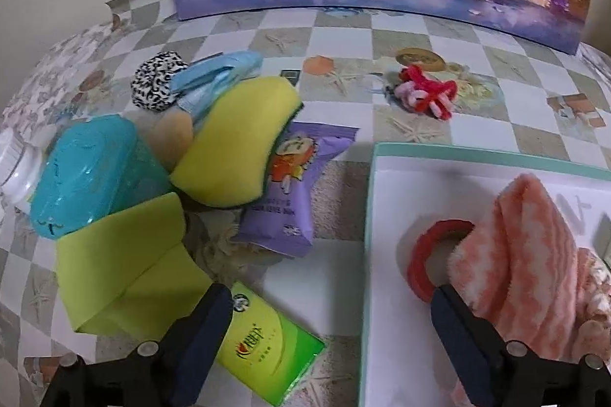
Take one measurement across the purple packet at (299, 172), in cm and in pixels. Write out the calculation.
True size ~ 8.9 cm
Opposite edges: (268, 249), (320, 123)
Apparent size = sqrt((320 - 268)**2 + (249 - 123)**2) = 136 px
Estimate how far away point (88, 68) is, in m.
0.316
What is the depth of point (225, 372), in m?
0.162
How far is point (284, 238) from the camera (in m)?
0.177
